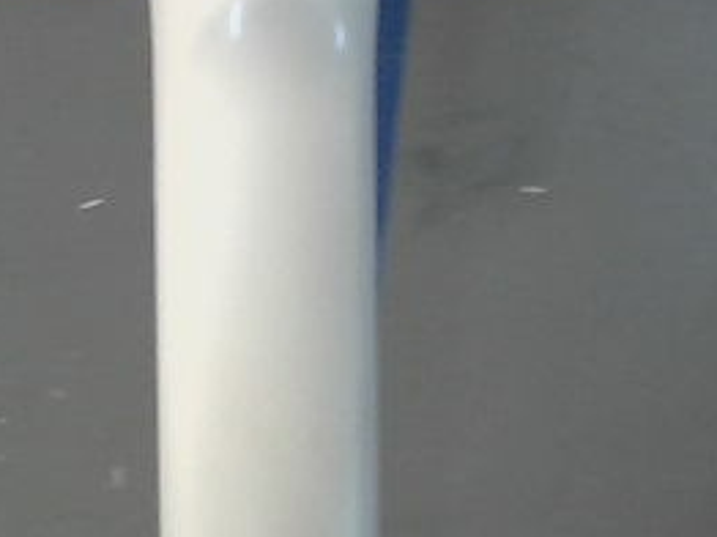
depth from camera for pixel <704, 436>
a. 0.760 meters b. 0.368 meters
b

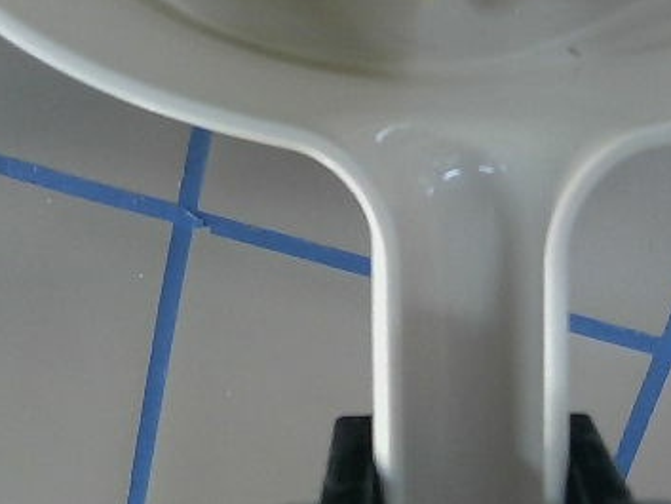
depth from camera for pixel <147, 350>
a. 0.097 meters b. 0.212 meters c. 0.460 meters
c

